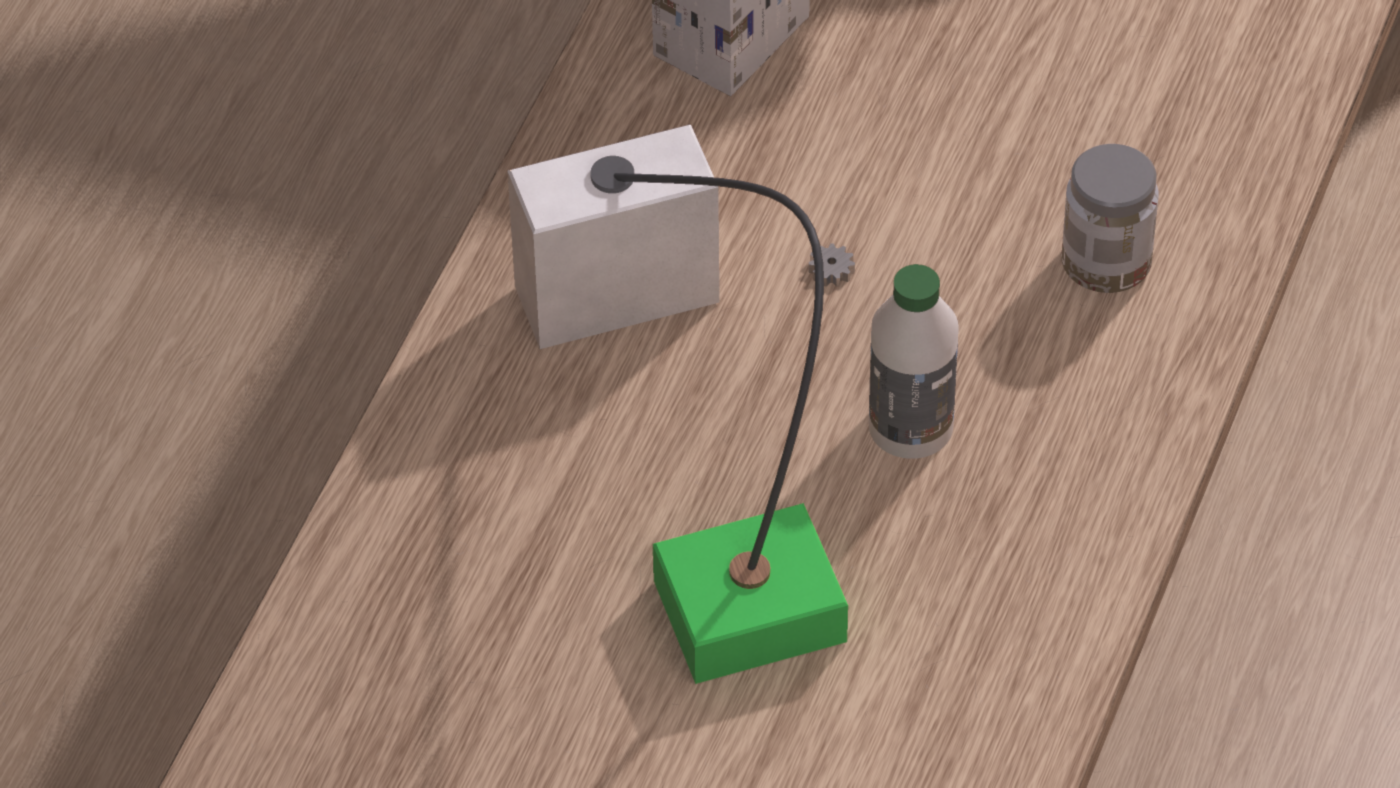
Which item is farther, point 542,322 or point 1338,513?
point 1338,513

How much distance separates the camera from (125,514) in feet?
12.856

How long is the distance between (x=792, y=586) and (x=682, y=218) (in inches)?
11.04

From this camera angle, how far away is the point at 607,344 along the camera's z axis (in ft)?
10.584

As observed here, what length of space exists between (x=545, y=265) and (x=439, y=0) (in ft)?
3.827

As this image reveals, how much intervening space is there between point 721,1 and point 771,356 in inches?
10.34

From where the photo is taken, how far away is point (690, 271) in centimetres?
321.0

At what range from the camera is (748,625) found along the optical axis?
302.2cm

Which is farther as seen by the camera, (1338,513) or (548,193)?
(1338,513)

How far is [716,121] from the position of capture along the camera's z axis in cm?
335.3

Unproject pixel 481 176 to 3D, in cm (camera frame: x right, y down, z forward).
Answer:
(-19.1, -19.1, 414.9)

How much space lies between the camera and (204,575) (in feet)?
12.724

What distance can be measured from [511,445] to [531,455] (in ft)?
0.053

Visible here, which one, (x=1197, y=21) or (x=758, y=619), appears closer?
(x=758, y=619)

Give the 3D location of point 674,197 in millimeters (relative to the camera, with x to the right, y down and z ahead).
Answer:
(-17, -131, 3147)

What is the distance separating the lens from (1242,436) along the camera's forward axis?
3.959 m

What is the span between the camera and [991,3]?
3423 millimetres
